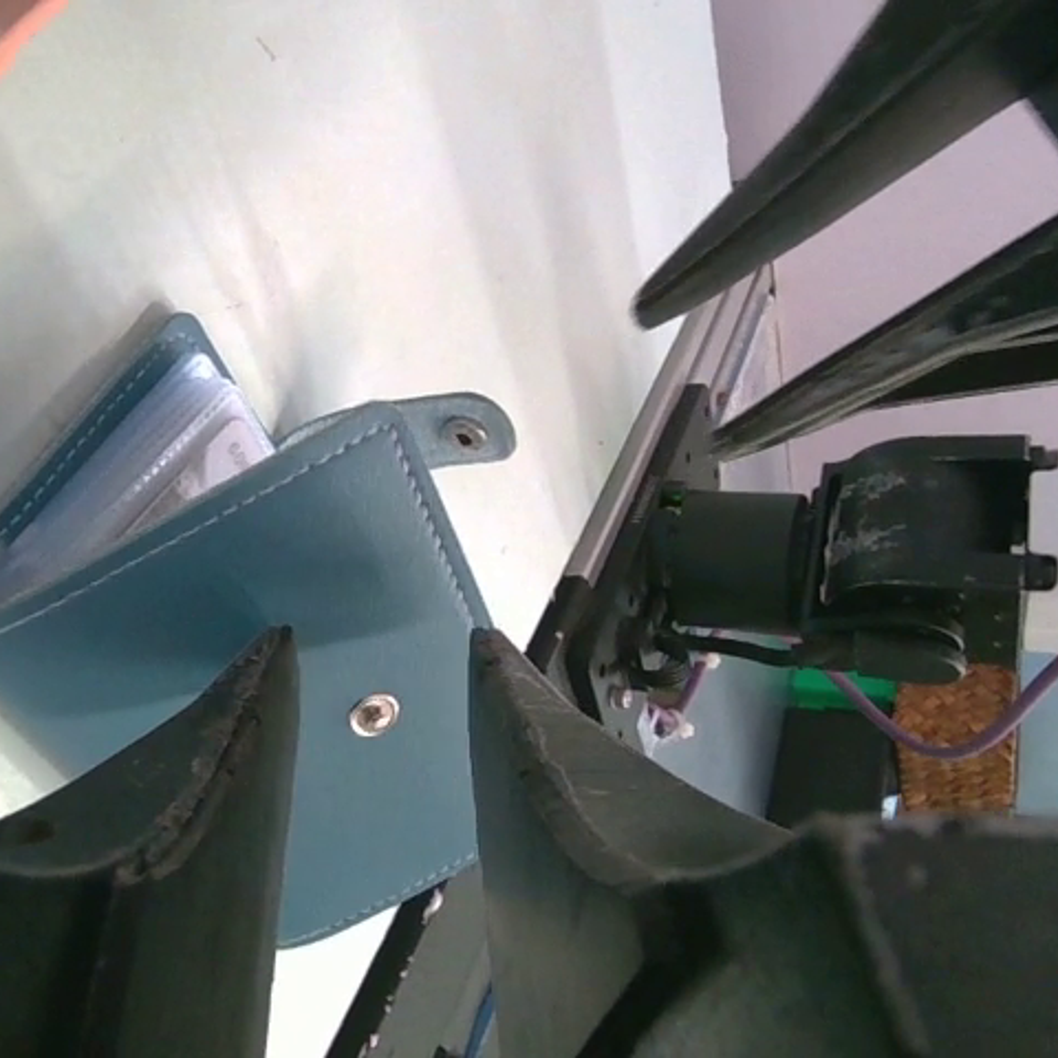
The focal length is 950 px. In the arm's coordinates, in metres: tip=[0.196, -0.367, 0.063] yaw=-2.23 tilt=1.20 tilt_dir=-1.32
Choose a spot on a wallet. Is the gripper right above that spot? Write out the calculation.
Wallet: at (223, 585)
Spot straight below the gripper: (350, 642)
Error right in the picture: about -0.019 m
Error up in the picture: about 0.011 m
Picture right, in the arm's axes = (cos(yaw), sin(yaw)) = (cos(-2.23), sin(-2.23)) = (-0.612, -0.790)
Picture up, in the arm's axes = (-sin(yaw), cos(yaw)) = (0.790, -0.612)
Move = error right * picture right + error up * picture up = -0.019 * (-0.612, -0.790) + 0.011 * (0.790, -0.612) = (0.020, 0.008) m
Goal = tip + move = (0.196, -0.367) + (0.020, 0.008) = (0.216, -0.359) m
Distance to move = sqrt(0.020^2 + 0.008^2) = 0.022 m
Lined up (within 0.02 m)? 0.022 >= 0.02, so no
